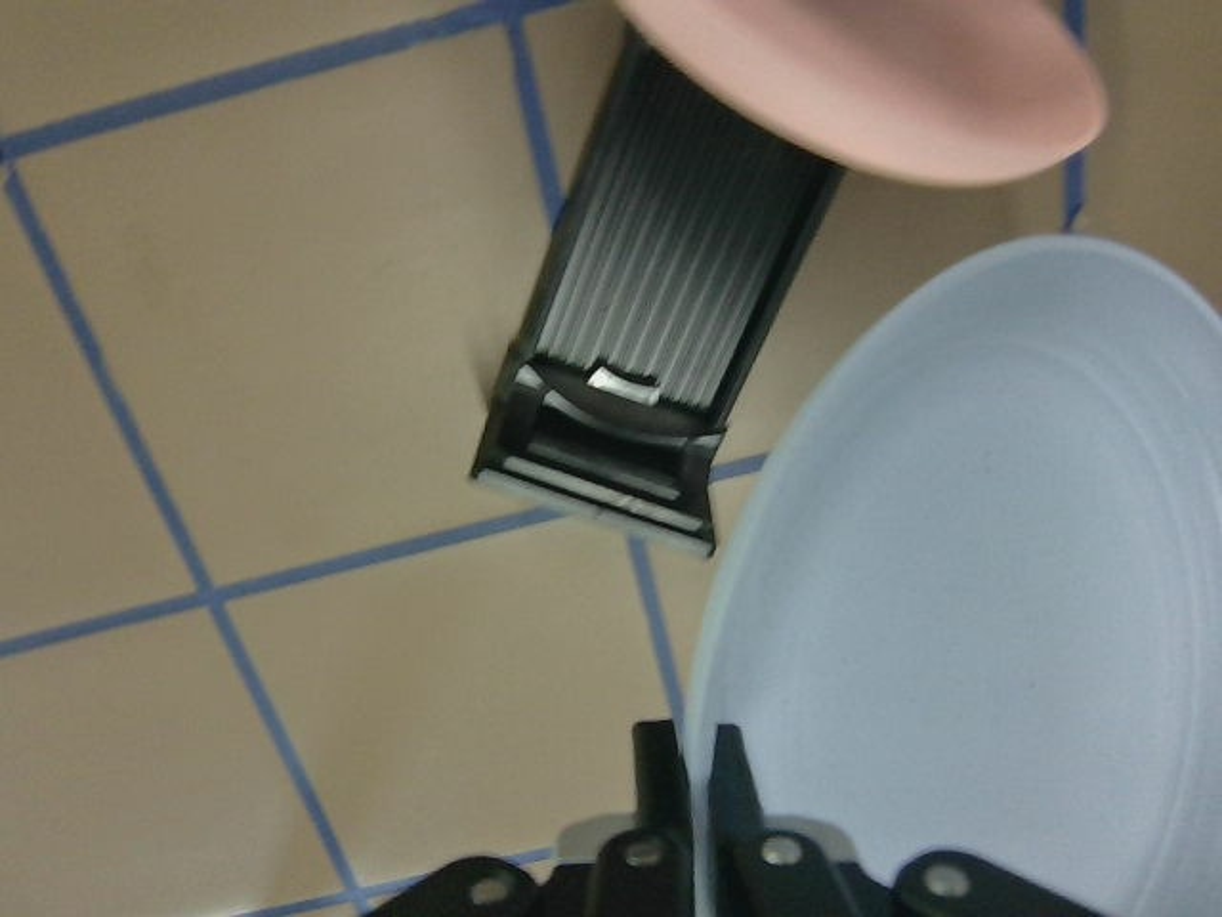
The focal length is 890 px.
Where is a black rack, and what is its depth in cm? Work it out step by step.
Pixel: (659, 363)
Edge pixels: (547, 252), (769, 328)
Span in pixels = √((769 - 547)² + (328 - 252)²) = 235 px
Physical span ≈ 10.8 cm
Depth = focal length × physical span / span in pixels = 890 × 10.8 / 235 = 40.9 cm
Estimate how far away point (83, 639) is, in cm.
49.4
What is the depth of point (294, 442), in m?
0.448
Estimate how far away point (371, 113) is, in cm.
38.4
